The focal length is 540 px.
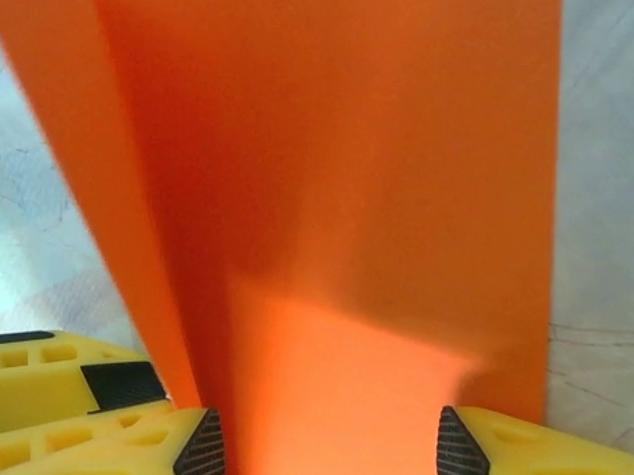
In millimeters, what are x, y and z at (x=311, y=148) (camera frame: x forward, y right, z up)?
(92, -1, 15)

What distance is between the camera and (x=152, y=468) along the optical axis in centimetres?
6.9

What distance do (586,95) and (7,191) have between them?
0.191 metres

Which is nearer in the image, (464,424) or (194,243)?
(464,424)

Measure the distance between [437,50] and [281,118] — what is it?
0.031 metres

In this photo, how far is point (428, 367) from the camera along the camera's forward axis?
0.095 m

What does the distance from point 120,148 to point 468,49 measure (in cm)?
7.3

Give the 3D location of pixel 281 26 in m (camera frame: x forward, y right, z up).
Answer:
(0.087, -0.006, 0.034)

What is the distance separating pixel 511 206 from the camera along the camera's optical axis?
74 millimetres

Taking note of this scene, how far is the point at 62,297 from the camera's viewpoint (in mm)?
198

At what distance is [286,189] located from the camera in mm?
99

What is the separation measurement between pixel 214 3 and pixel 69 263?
120 mm

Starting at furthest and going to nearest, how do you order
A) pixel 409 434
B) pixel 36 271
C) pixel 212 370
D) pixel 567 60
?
pixel 36 271
pixel 212 370
pixel 409 434
pixel 567 60

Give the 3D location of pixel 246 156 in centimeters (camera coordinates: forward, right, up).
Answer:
(10.2, -1.3, 1.5)

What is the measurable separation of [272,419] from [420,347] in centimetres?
5.3

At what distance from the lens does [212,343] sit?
13.2cm

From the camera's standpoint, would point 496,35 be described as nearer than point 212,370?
Yes

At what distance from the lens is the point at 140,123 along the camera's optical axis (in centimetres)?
11.4

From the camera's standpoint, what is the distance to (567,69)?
0.208 ft

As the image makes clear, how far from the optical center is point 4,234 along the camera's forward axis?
212mm

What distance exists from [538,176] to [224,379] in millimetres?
94

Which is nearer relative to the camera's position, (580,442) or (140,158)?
(580,442)

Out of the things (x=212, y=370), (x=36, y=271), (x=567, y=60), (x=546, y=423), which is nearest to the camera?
(x=567, y=60)
